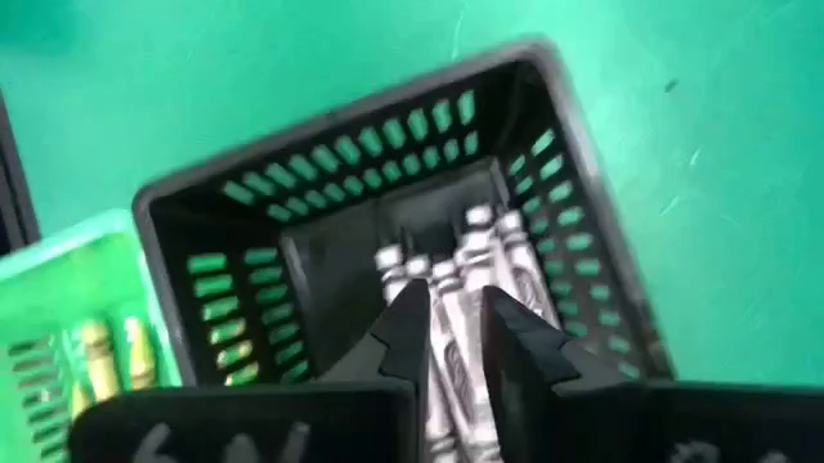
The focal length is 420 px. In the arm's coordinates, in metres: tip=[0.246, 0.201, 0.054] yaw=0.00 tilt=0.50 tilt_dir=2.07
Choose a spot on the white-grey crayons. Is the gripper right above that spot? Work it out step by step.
White-grey crayons: at (483, 257)
Where the gripper would land: (477, 292)
Error right in the image: about 0.004 m
Error up in the image: about 0.013 m
Image right, in the arm's axes = (cos(yaw), sin(yaw)) = (cos(0.00), sin(0.00)) = (1.000, 0.000)
Image up, in the arm's axes = (-sin(yaw), cos(yaw)) = (0.000, 1.000)
Move = error right * image right + error up * image up = 0.004 * (1.000, 0.000) + 0.013 * (0.000, 1.000) = (0.004, 0.013) m
New position = tip + move = (0.246, 0.201) + (0.004, 0.013) = (0.250, 0.214) m
Length of the move = sqrt(0.004^2 + 0.013^2) = 0.014 m
Lined up (within 0.02 m)? 0.014 < 0.02, so yes
